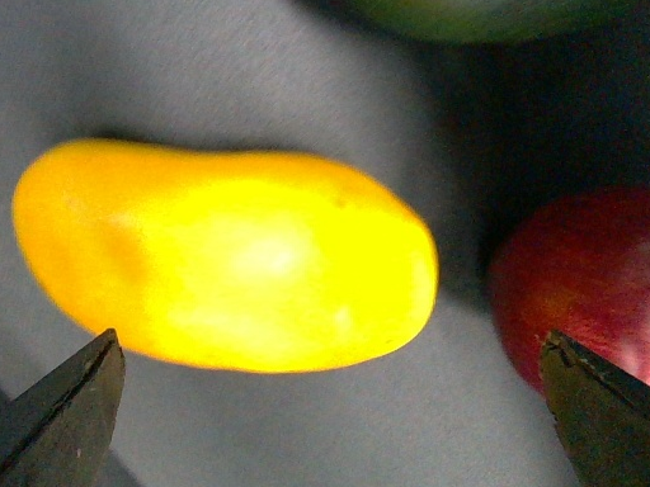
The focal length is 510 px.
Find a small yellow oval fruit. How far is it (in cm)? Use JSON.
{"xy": [269, 261], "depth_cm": 12.2}
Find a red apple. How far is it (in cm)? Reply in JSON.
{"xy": [590, 270], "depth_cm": 14.1}
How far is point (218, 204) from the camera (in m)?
0.122
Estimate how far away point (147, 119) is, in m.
0.154
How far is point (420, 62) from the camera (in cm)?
16.5
